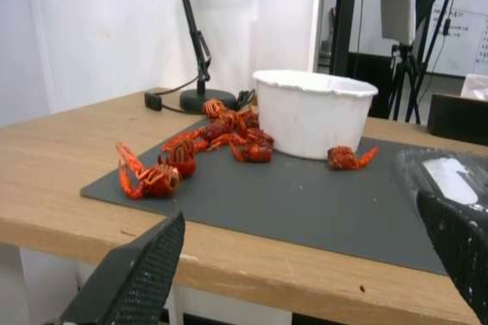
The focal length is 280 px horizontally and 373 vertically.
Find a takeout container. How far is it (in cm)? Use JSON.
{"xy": [313, 113], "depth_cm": 43.5}
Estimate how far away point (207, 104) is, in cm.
63.0
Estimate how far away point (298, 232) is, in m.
0.29
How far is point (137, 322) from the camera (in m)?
0.08
